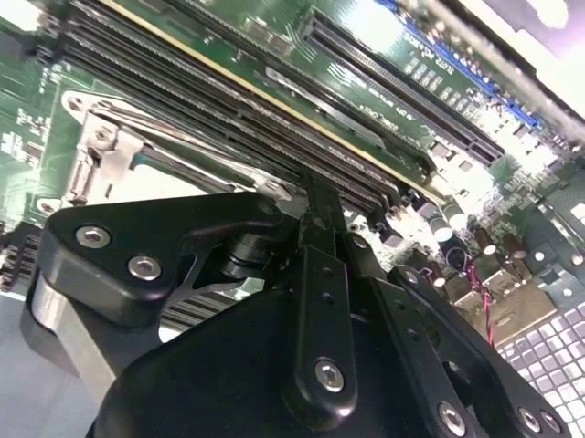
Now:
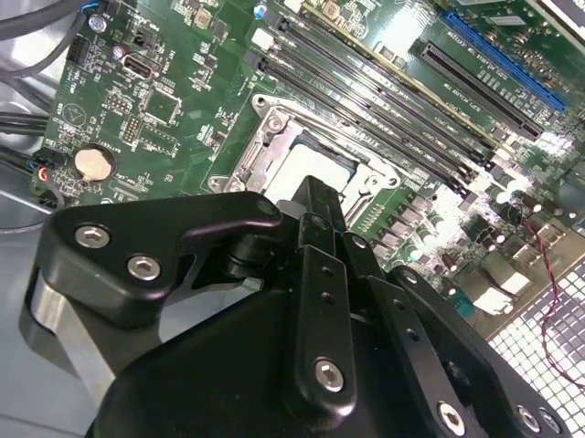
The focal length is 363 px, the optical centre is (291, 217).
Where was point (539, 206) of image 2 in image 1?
[493, 247]
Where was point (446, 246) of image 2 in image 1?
hidden
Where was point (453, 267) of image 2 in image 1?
hidden
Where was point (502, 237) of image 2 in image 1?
[441, 280]
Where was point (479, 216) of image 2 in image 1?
[415, 251]
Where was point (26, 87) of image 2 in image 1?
out of view
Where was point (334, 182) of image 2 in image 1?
hidden
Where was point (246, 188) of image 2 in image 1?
hidden
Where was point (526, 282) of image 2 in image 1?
hidden
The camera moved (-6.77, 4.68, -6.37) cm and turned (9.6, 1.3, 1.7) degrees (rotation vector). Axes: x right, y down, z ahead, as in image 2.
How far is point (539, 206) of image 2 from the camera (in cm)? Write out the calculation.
In image 1: (493, 247)
Lens distortion: small
Without the rotation = (493, 247) rotated by (-9.6, -1.3, -1.7) degrees = (489, 303)
Disparity in y = 303 - 206 = 97 px
Pixels from centre = 303 - 217 = 86 px
Depth = (focal length × move down - pixels from centre × move ahead) / disparity = (363 × 4.68 - 86 × (-6.37)) / 97 = (1698.84 - (-547.82)) / 97 = 2246.66 / 97 = 23.2 cm
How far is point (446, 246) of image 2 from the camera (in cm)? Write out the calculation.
In image 1: hidden, so can't triangulate
Estimated depth ≈ 25.7 cm
